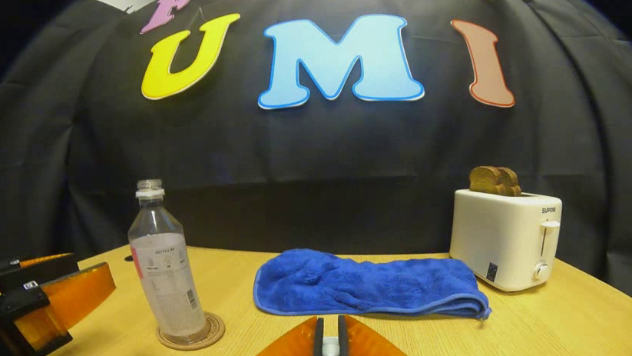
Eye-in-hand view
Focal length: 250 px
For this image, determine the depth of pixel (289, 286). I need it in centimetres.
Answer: 31.9cm.
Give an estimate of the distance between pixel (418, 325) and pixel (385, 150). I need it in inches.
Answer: 15.6in.
